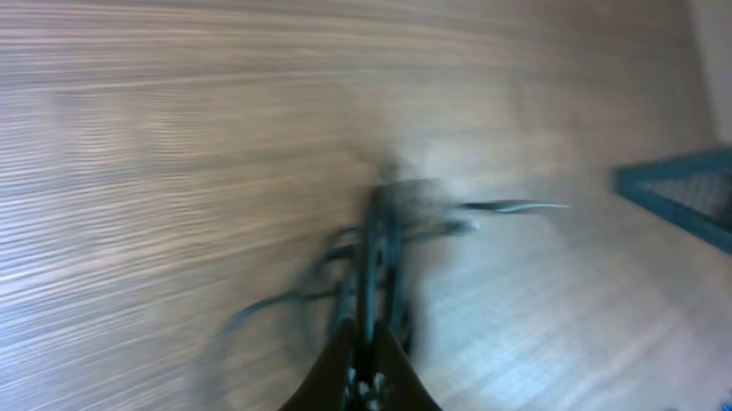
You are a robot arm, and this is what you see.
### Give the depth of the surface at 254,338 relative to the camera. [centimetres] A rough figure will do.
22 cm

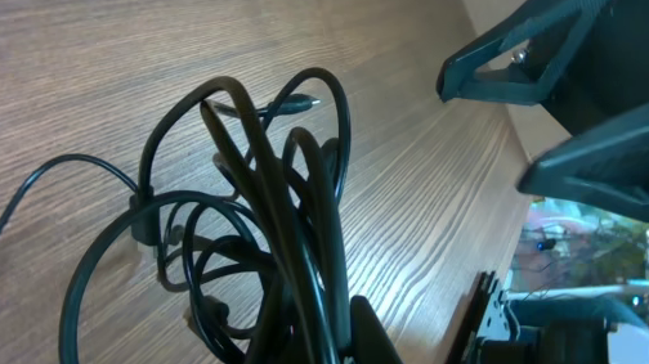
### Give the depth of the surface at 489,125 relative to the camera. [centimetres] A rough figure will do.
75 cm

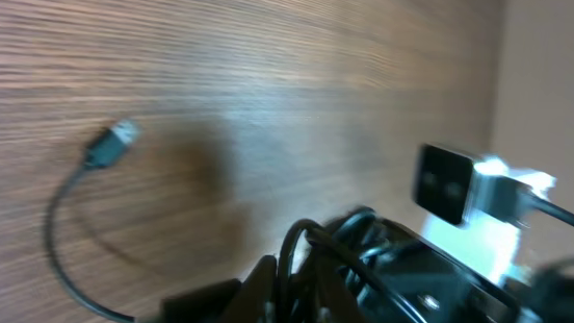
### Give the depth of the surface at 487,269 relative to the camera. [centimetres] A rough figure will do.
19 cm

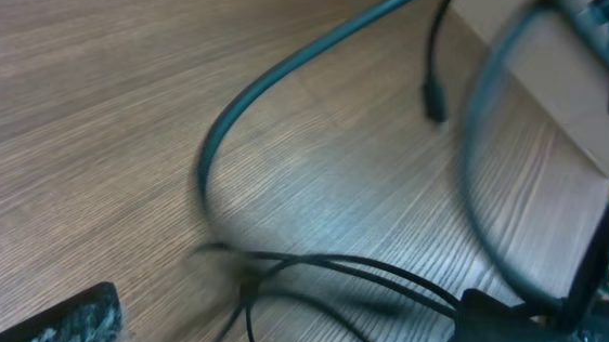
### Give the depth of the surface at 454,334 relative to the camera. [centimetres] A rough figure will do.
37 cm

